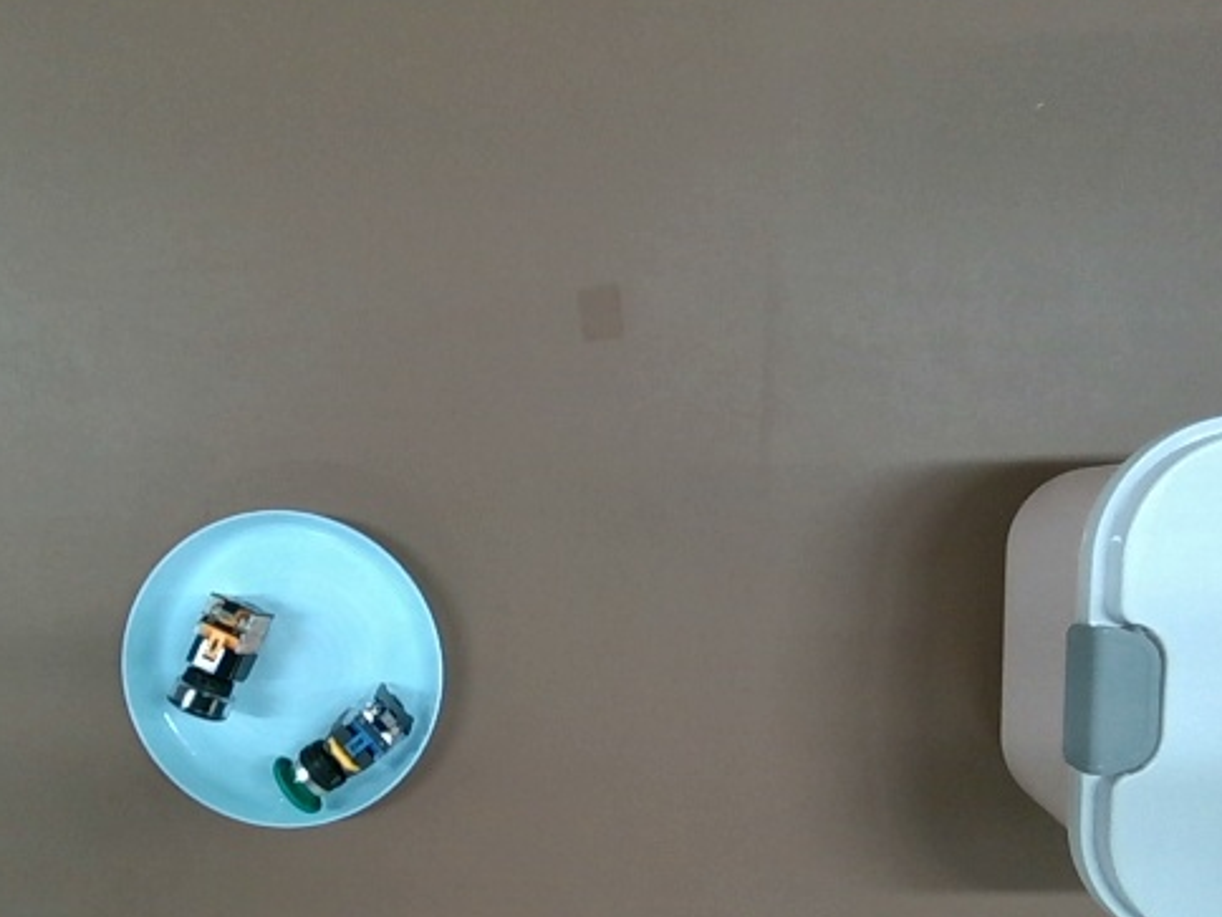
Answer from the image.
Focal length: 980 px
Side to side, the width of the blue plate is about 18.7 cm.
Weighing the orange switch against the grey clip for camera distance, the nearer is the grey clip.
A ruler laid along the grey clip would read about 6.5 cm.
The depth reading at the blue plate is 57.1 cm.
